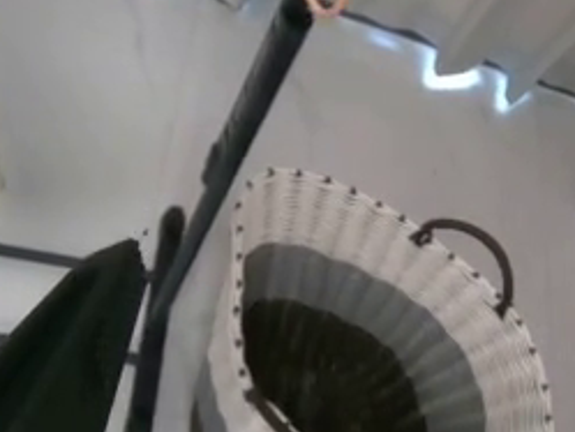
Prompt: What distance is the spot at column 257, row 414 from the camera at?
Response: 0.757 metres

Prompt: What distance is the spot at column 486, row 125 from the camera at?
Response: 1.679 metres

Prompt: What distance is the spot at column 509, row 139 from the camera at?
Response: 1.682 metres

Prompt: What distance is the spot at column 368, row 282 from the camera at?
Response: 1.040 metres

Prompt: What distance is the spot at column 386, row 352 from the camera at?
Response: 1.141 metres

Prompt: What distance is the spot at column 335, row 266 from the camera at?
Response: 1.041 metres

